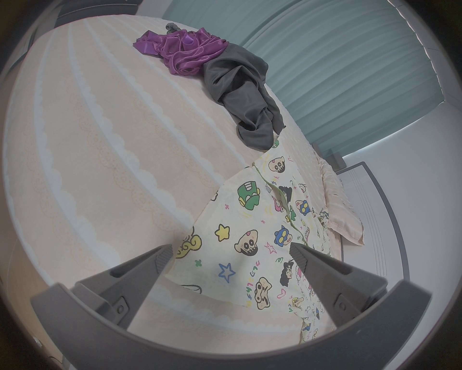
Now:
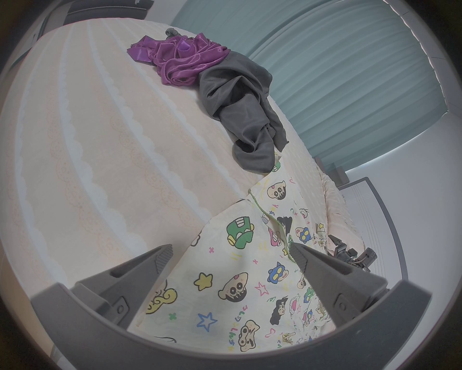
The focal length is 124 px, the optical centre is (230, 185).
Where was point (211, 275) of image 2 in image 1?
[228, 227]
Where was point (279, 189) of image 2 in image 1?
[278, 164]
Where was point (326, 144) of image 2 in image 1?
[323, 130]
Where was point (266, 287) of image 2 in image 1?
[274, 248]
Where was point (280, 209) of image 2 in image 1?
[280, 180]
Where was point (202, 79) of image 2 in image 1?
[208, 69]
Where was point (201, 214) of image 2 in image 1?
[216, 177]
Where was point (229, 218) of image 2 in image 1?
[239, 181]
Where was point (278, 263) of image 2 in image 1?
[282, 226]
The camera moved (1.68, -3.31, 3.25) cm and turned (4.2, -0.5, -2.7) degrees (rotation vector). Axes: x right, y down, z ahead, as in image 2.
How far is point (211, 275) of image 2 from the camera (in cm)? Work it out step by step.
In image 1: (228, 227)
Lens distortion: too large to triangulate
Depth by eye ≈ 11.8 cm
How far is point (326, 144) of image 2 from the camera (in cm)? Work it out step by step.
In image 1: (323, 130)
Lens distortion: too large to triangulate
Depth by eye ≈ 119.1 cm
